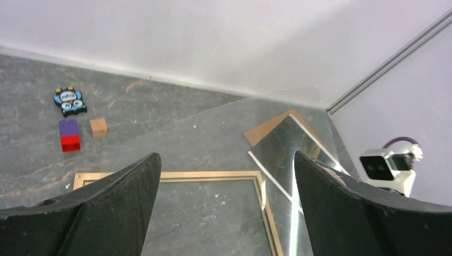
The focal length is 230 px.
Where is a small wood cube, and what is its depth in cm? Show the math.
Location: (99, 128)
Edge pixels: (97, 119), (101, 135)
Size in the image = √((101 - 97)² + (135 - 119)²) = 16 px
Actual size ≈ 3.8 cm
Distance from the camera = focal length · actual size / size in the image = 230 · 3.8 / 16 = 54.6 cm
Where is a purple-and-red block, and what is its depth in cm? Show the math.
Location: (70, 135)
Edge pixels: (67, 120), (71, 151)
Size in the image = √((71 - 67)² + (151 - 120)²) = 31 px
Actual size ≈ 6.6 cm
Distance from the camera = focal length · actual size / size in the image = 230 · 6.6 / 31 = 49.0 cm
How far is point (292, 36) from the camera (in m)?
0.680
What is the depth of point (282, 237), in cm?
57.0
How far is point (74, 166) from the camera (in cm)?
46.6
